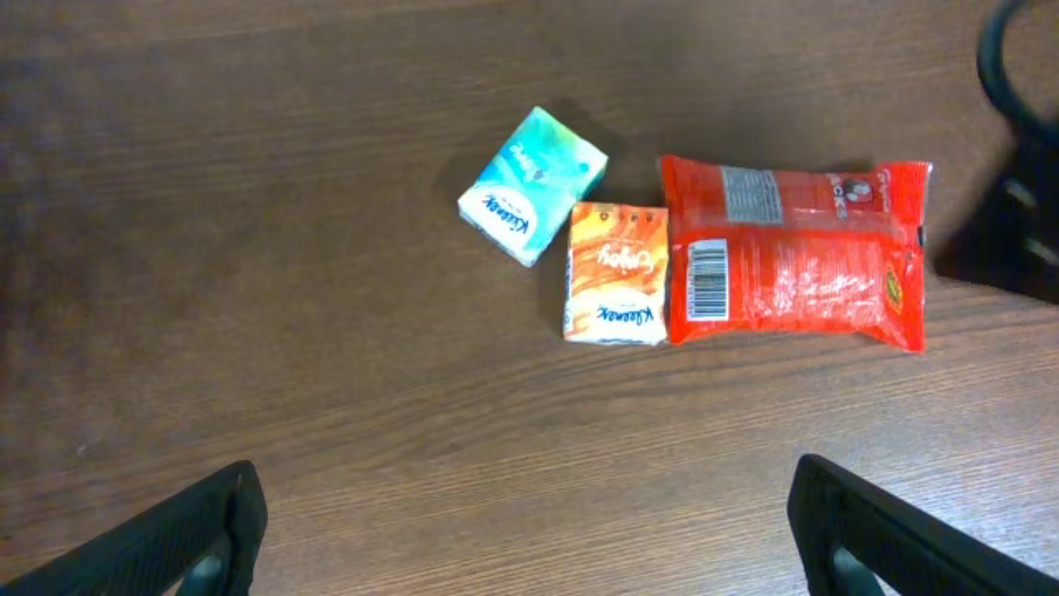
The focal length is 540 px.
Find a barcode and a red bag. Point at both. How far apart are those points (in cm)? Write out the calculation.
Barcode: at (707, 250), depth ≈ 29.1 cm
Red bag: at (796, 242), depth ≈ 29.2 cm
Gap across the image ≈ 5.0 cm
Depth gap = 29.2 - 29.1 = 0.1 cm
Distance = √(gap across the image² + depth gap²) = √(5.0² + 0.1²) = 5.0 cm
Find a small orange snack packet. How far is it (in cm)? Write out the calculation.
Location: (619, 234)
Edges: (615, 343), (618, 206)
Span in pixels = √((618 - 615)² + (343 - 206)²) = 137 px
Physical span ≈ 7.5 cm
Distance = focal length · physical span / span in pixels = 540 · 7.5 / 137 = 29.6 cm
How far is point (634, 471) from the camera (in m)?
0.29
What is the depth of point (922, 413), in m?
0.31
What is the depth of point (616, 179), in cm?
33.3
